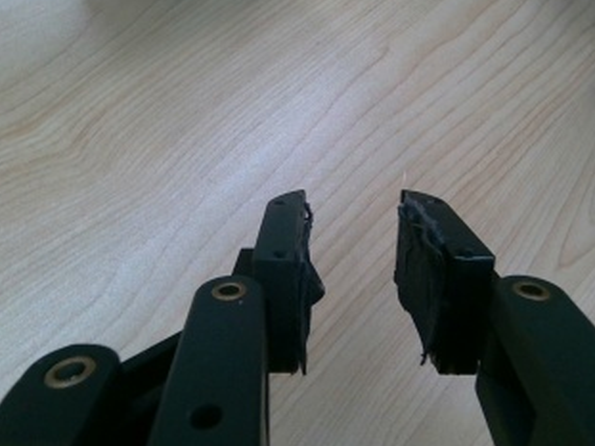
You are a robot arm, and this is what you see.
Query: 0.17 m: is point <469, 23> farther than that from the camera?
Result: yes
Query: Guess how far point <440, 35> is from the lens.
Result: Point <440, 35> sits 0.21 m from the camera.
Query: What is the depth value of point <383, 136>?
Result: The range from the camera to point <383, 136> is 0.19 m.
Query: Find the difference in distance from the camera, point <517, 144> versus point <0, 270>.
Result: Relative to point <0, 270>, point <517, 144> is further back by 0.06 m.
